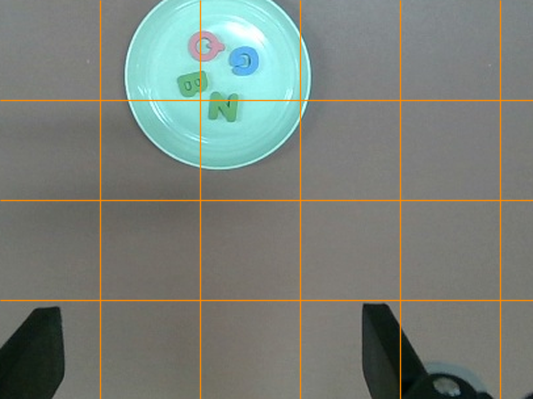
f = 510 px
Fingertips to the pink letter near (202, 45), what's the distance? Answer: 42.2 cm
